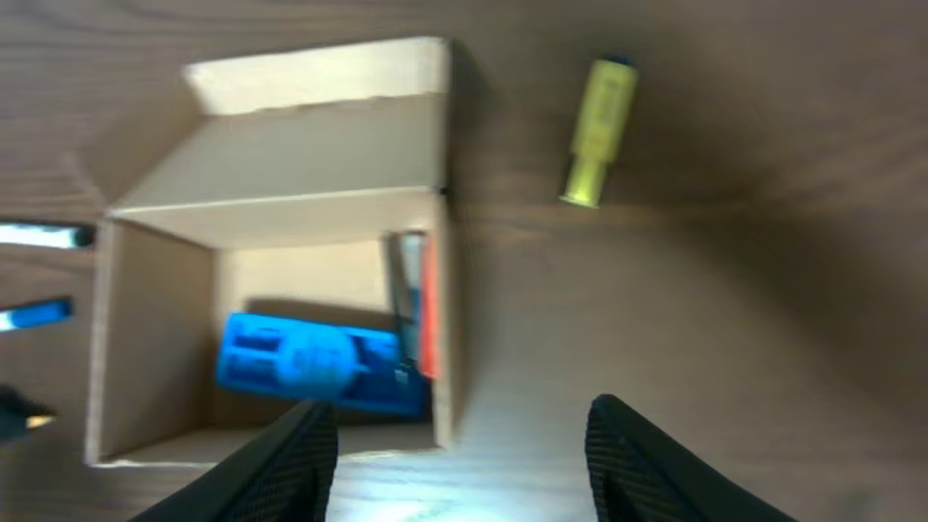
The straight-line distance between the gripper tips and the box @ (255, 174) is 237 mm.
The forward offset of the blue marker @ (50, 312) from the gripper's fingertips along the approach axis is 230 mm.
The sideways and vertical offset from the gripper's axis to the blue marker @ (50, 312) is 312 mm left and 112 mm down.
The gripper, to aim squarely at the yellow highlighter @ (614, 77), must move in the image up.
